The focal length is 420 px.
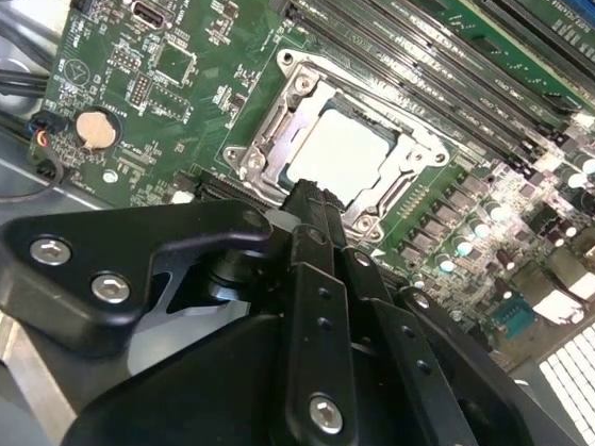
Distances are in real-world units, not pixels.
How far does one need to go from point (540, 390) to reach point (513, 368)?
21 millimetres

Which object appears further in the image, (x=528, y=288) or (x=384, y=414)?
(x=528, y=288)

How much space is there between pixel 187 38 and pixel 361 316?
0.158 metres

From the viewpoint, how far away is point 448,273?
0.261 meters

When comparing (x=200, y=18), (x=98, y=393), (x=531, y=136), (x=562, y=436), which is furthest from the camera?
(x=531, y=136)

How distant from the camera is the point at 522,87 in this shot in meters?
0.203

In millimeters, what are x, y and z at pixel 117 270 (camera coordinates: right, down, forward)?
(-31, 8, 72)

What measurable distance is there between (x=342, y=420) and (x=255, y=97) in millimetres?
175

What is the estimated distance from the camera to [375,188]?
22.7 centimetres

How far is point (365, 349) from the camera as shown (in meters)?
0.093

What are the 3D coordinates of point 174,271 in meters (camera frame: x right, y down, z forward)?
(-0.027, 0.011, 0.090)

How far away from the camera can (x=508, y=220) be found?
0.243 metres

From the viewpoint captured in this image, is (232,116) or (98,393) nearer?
(98,393)

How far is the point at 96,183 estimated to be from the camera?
23.2 centimetres

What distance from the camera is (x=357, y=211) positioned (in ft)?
0.765

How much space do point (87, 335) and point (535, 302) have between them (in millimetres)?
242

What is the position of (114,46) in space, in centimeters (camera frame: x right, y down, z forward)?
(-8.7, -8.4, 19.7)

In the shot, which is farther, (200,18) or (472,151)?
(472,151)

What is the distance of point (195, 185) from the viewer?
215mm

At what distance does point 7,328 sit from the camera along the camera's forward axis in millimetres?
67

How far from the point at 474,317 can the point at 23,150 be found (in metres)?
0.292

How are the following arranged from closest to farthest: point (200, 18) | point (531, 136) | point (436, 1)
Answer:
point (436, 1)
point (200, 18)
point (531, 136)

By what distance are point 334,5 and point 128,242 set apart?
0.154 metres
